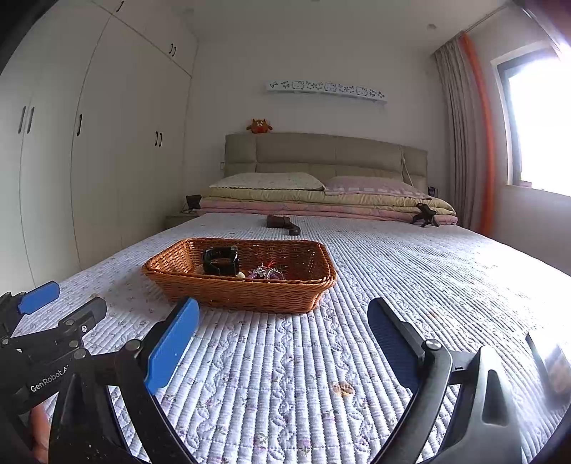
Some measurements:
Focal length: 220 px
Quick one: depth of the spot at pixel <178, 350>? Answer in a sentence. The camera is separated from the spot at pixel <178, 350> by 8.0 cm.
i need the depth for the spot at pixel <184, 365>
Answer in a sentence. The range from the camera to the spot at pixel <184, 365> is 18.7 cm.
I'd like the distance from the camera to the black watch at pixel <220, 261>. Answer in a sentence. The distance between the lens and the black watch at pixel <220, 261> is 33.6 cm.
Looking at this photo, what's the depth of the brown wicker basket at pixel <246, 294>? Answer in a sentence. The z-distance from the camera to the brown wicker basket at pixel <246, 294> is 28.2 cm.
